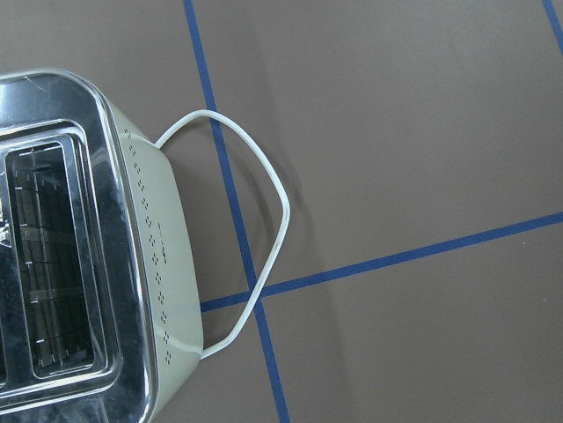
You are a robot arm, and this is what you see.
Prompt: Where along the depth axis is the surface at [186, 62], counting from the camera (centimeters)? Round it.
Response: It's roughly 46 cm from the lens.

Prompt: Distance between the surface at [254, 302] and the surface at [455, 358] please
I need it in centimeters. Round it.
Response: I get 21 cm.

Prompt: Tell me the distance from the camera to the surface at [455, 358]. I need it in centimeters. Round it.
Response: I'd say 42 cm.

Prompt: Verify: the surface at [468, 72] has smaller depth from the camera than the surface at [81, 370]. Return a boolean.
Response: False

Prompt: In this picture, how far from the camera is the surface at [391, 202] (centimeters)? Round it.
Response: Looks like 44 cm.

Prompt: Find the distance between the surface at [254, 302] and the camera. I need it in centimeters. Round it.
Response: It's roughly 42 cm from the lens.

